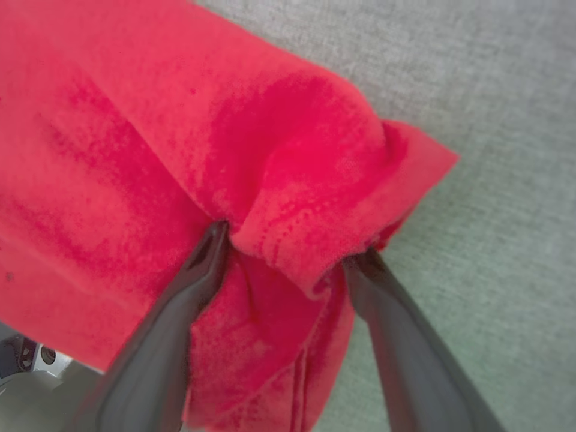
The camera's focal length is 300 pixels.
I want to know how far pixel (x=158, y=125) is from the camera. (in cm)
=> 9.5 cm
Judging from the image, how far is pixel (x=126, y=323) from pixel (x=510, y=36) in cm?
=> 15.5 cm
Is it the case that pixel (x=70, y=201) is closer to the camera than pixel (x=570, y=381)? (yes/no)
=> no
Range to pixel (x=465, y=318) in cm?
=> 9.2 cm
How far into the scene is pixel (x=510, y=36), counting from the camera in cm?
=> 7.6 cm
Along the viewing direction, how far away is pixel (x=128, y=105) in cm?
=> 9.6 cm
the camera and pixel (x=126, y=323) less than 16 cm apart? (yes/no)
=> yes
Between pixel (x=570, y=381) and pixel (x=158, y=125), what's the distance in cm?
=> 15.5 cm
